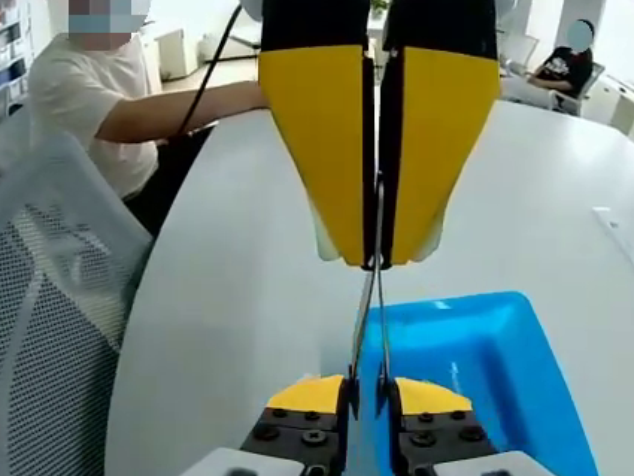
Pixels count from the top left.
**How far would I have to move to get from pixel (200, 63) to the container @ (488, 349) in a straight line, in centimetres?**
about 486.7 cm

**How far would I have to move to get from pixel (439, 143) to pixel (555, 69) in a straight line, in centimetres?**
about 244.8 cm

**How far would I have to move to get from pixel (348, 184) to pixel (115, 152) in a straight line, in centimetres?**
about 75.0 cm

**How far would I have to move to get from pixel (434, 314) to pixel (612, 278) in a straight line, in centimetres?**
about 26.4 cm

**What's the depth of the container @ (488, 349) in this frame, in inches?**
about 7.9 in

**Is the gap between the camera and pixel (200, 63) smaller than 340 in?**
yes

